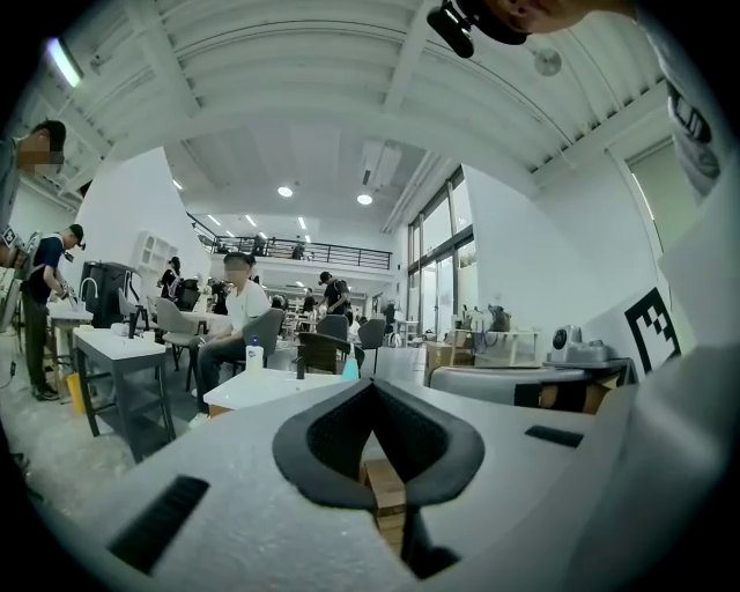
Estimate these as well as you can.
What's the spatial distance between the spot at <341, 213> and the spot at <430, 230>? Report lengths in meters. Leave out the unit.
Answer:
3.46
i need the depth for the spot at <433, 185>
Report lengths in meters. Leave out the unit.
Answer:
4.28
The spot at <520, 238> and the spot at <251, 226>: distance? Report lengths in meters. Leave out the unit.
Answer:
8.44
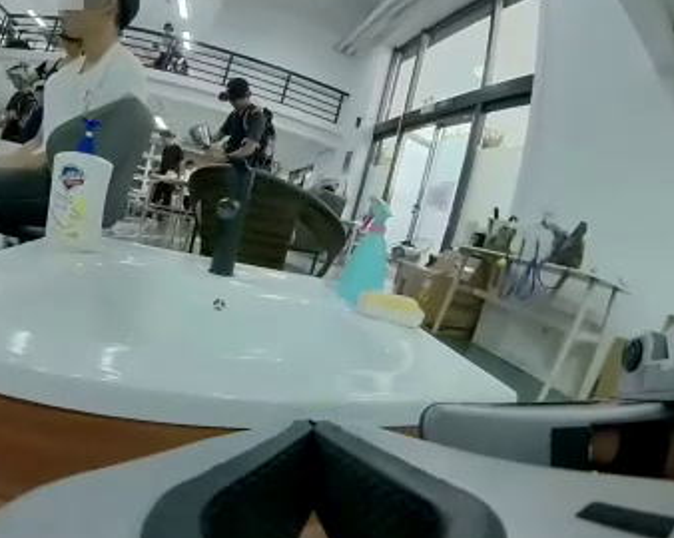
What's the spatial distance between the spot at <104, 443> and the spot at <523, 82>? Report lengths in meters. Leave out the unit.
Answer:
4.02
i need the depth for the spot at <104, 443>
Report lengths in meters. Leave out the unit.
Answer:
0.15
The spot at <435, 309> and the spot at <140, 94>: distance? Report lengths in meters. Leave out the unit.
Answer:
2.26
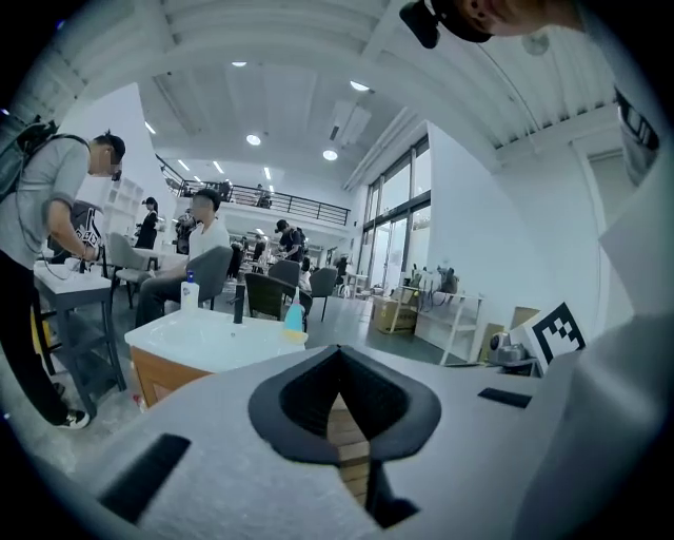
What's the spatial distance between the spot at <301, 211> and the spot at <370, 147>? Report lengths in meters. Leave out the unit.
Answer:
3.39
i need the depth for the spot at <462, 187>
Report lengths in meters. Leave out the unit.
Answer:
1.91
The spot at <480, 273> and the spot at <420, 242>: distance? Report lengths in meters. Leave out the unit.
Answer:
1.65
